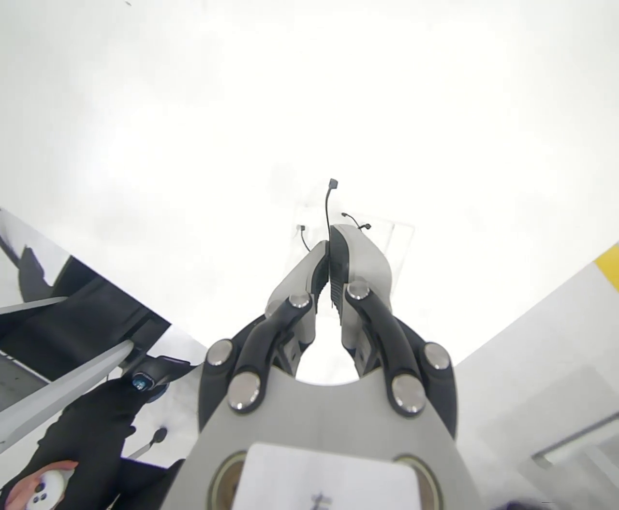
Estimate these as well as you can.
What's the camera's distance to the surface at <296, 254>, in inches?
8.5 inches
Estimate the real-world distance between the surface at <417, 264> and the surface at <296, 254>. Give it in inches.
4.7 inches
Tell me how far into the scene the surface at <118, 411> sits, measured from the camera. Give it in inches.
23.4 inches
